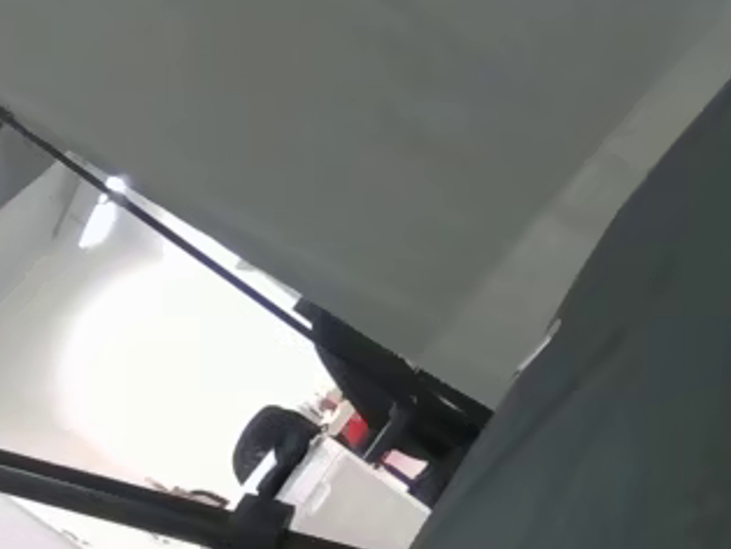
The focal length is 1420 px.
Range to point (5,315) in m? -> 7.75 m
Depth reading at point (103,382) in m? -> 7.70 m
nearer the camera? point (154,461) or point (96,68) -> point (96,68)
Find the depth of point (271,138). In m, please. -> 2.18 m
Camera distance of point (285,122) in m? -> 2.15 m
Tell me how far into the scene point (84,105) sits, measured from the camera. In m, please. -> 2.27 m
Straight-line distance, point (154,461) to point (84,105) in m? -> 5.53 m
